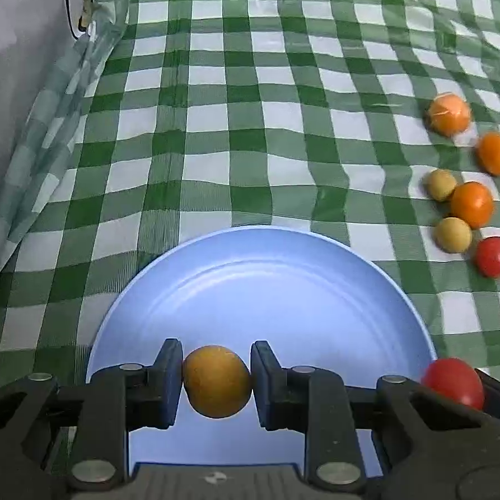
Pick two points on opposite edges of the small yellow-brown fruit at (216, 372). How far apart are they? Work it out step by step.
True size ~ 2.4 cm
Opposite edges: (216, 345), (216, 418)
Size in pixels = 418 - 345 = 73 px
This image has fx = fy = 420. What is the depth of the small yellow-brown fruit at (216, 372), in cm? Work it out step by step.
Distance = focal length * true size / size in pixels = 420 * 2.4 / 73 = 13.8 cm
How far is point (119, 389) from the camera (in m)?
0.09
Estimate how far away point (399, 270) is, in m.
0.27
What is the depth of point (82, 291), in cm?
24.3
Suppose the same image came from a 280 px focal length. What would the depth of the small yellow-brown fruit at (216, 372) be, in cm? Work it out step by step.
Distance = focal length * true size / size in pixels = 280 * 2.4 / 73 = 9.2 cm
